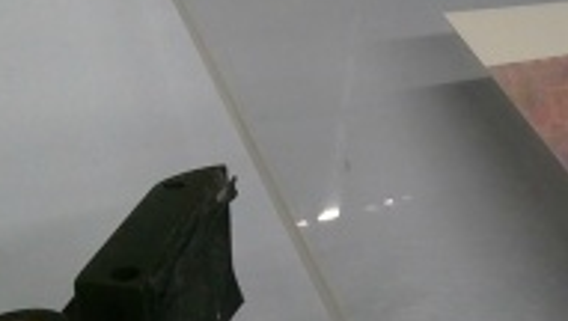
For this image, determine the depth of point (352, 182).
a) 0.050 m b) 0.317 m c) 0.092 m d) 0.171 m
d
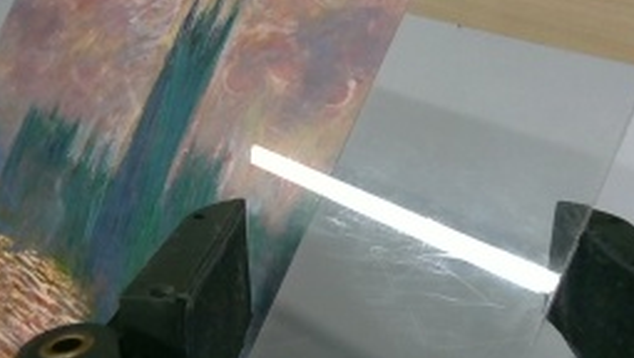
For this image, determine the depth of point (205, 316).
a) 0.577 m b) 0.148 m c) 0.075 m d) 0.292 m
c
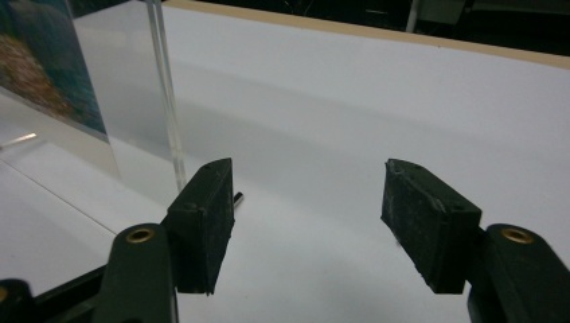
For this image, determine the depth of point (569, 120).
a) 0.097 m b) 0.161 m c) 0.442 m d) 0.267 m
d
